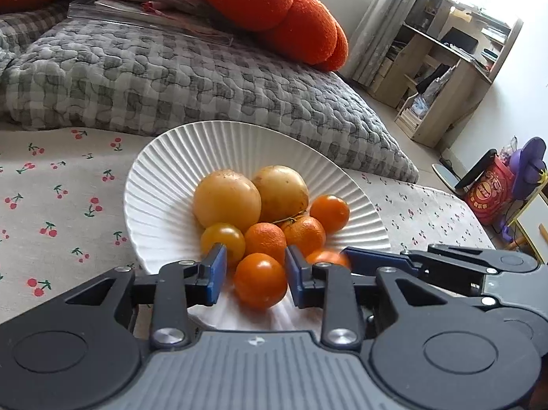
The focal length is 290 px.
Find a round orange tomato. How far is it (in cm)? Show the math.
Position in the image: (261, 280)
Edges: (235, 271), (285, 294)
Apparent span = √((285 - 235)² + (294 - 271)²) = 55 px
Physical span ≈ 3.1 cm
Distance from the camera = focal length × physical span / apparent span = 290 × 3.1 / 55 = 16.3 cm
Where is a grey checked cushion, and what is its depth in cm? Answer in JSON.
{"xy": [186, 80], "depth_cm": 28.1}
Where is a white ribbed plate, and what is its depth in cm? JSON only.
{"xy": [170, 166], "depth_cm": 21.8}
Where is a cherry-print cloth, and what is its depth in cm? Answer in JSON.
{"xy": [29, 210], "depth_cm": 17.3}
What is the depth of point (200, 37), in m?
0.362
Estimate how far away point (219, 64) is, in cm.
31.9
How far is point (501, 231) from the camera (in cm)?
120.3
